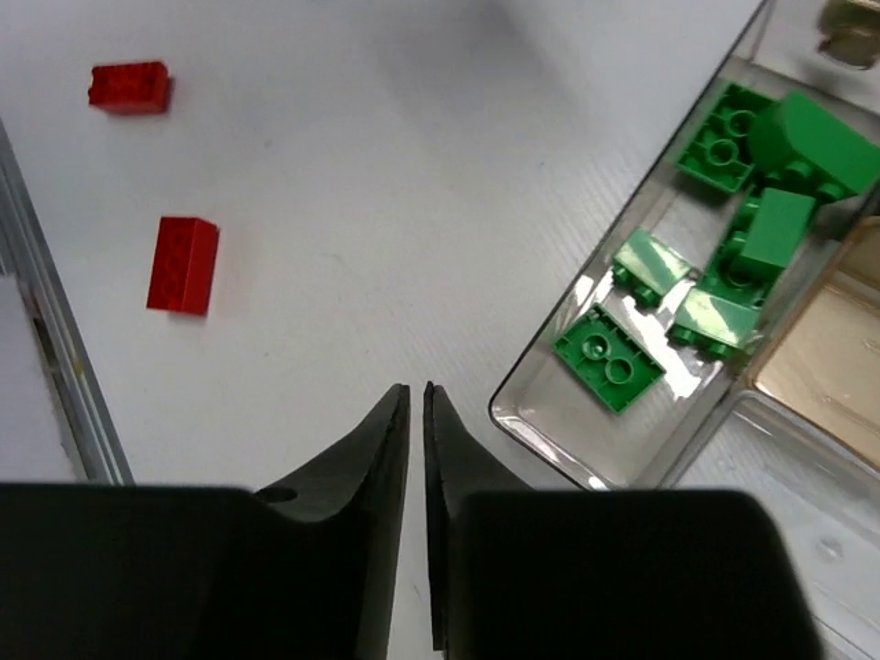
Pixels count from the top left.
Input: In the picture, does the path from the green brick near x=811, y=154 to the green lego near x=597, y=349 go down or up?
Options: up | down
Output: down
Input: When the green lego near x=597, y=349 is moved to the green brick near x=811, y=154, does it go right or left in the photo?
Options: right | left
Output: right
